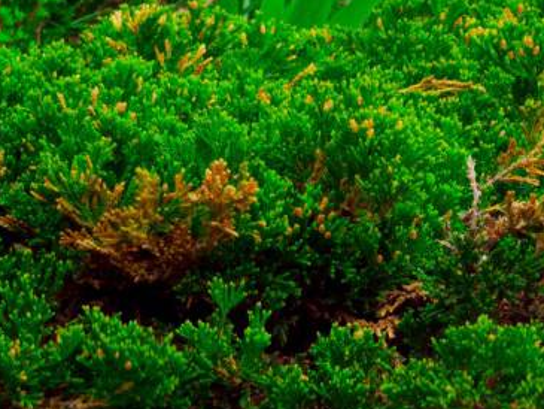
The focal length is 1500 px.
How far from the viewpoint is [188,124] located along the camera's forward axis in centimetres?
381

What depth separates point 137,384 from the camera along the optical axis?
130 inches

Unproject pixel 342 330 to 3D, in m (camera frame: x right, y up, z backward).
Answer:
(0.16, -0.29, -3.44)

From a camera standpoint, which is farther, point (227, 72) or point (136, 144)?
point (227, 72)

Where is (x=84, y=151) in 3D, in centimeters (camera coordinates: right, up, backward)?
(-45, 13, -360)

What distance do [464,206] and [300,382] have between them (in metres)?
0.71

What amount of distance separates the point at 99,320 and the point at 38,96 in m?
0.76

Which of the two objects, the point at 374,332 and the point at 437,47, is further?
the point at 437,47

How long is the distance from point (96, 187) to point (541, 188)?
119cm

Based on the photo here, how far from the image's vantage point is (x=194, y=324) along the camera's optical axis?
3482 mm

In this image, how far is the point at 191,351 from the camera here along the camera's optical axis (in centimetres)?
337

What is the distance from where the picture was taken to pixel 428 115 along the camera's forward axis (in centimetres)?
397

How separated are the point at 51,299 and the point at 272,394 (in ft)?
1.94

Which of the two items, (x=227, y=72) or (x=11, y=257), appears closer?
(x=11, y=257)

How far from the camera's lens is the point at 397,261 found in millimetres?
3596

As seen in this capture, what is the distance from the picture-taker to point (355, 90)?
3.86 metres

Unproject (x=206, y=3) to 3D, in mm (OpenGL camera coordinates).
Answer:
(-205, 621, -4695)

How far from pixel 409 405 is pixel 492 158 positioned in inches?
35.9

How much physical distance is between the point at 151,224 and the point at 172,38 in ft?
3.34

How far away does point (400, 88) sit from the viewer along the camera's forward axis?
427 cm

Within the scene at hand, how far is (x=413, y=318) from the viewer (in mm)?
3613
